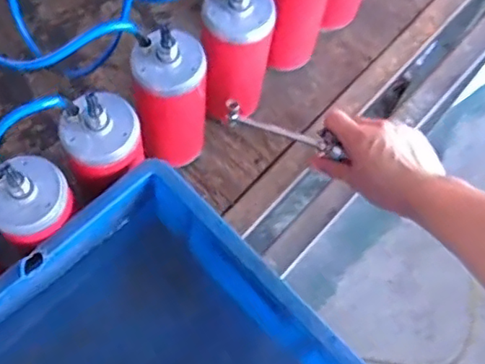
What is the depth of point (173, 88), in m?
0.574
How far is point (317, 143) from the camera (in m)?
0.641
